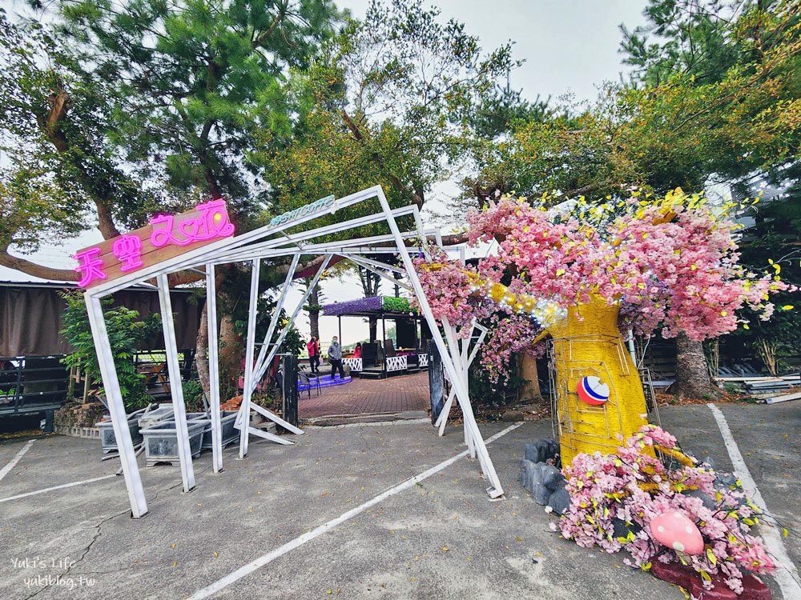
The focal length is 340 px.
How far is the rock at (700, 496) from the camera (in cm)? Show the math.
Edge pixels: (684, 491), (714, 508)
Actual size ≈ 29.9 cm
Size in the image = √((714 − 684)² + (508 − 491)²) = 34 px
Depth = focal length × actual size / size in the image = 340 × 29.9 / 34 = 299.0 cm
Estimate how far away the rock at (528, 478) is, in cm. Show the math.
Edge pixels: (534, 462), (527, 491)
Actual size ≈ 34.9 cm
Size in the image = √((534 − 527)² + (491 − 462)²) = 30 px
Depth = focal length × actual size / size in the image = 340 × 34.9 / 30 = 395.5 cm
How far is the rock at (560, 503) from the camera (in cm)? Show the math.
Edge pixels: (548, 506), (568, 492)
Actual size ≈ 24.0 cm
Size in the image = √((568 − 548)² + (506 − 492)²) = 24 px
Depth = focal length × actual size / size in the image = 340 × 24.0 / 24 = 340.0 cm
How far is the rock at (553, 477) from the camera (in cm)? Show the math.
Edge pixels: (552, 466), (552, 492)
Actual size ≈ 28.5 cm
Size in the image = 492 − 466 = 26 px
Depth = focal length × actual size / size in the image = 340 × 28.5 / 26 = 372.7 cm
